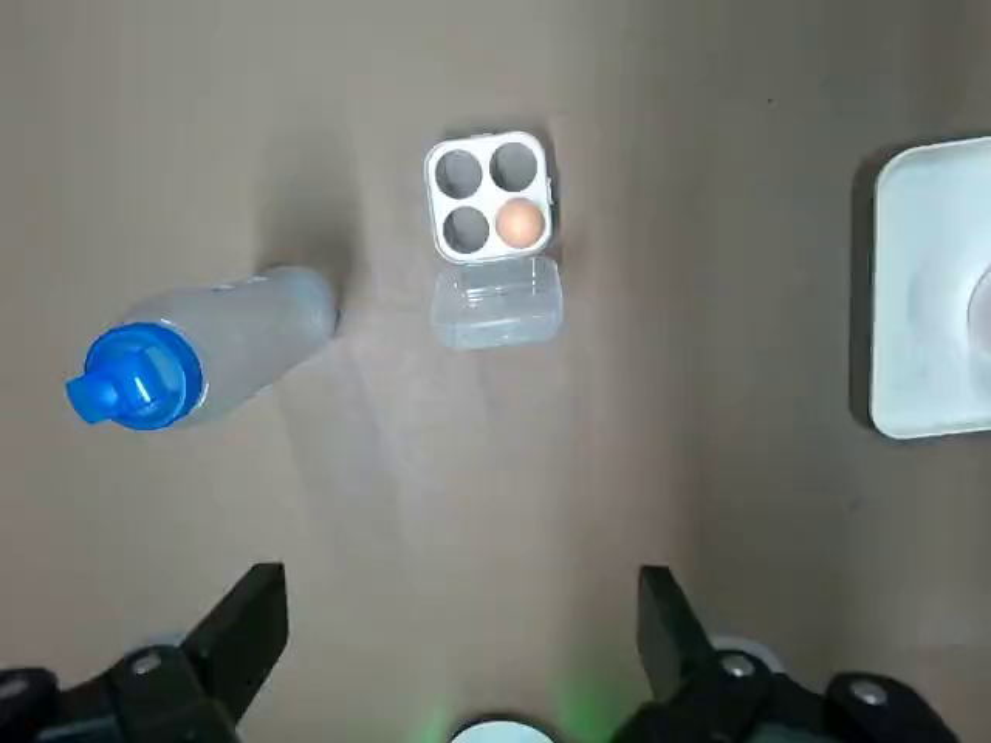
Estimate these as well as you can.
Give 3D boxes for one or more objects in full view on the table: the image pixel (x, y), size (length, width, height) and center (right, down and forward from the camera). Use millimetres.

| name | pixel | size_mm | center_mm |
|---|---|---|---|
| blue-capped plastic bottle | [177, 356] | [75, 73, 259] | [-185, -32, 446] |
| egg carton | [468, 180] | [103, 102, 36] | [-4, -150, 526] |

